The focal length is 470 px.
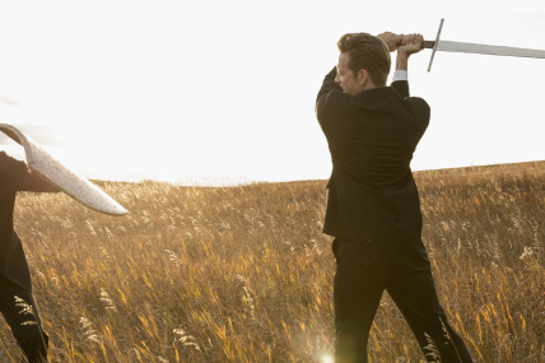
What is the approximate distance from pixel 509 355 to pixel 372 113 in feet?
6.68

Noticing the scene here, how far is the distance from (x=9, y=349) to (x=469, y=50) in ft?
13.8

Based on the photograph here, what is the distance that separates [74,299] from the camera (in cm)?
487

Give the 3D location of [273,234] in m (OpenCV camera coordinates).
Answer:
(-0.01, 0.99, 8.33)

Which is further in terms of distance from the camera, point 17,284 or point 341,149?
point 17,284

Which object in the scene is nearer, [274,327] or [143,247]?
[274,327]

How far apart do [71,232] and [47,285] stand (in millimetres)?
4840

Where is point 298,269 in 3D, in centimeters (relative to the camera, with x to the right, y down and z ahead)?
(30, 108, 559)

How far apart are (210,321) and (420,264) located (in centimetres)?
185

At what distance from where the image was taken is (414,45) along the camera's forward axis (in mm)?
2776

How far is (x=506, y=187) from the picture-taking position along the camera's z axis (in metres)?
11.8

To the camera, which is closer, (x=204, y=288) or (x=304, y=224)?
(x=204, y=288)

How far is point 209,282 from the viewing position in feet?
16.2

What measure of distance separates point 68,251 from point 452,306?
583 cm

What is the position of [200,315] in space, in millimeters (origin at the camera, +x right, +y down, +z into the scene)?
(-667, 1238, 4126)

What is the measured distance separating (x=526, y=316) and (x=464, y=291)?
1.93ft

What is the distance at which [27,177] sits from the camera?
3298mm

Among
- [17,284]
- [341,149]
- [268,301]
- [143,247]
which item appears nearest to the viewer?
[341,149]

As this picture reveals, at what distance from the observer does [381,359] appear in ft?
10.6

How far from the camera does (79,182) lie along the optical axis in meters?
2.84

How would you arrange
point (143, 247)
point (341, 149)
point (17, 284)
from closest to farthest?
1. point (341, 149)
2. point (17, 284)
3. point (143, 247)

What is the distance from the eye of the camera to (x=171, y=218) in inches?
405

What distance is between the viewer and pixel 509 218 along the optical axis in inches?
337
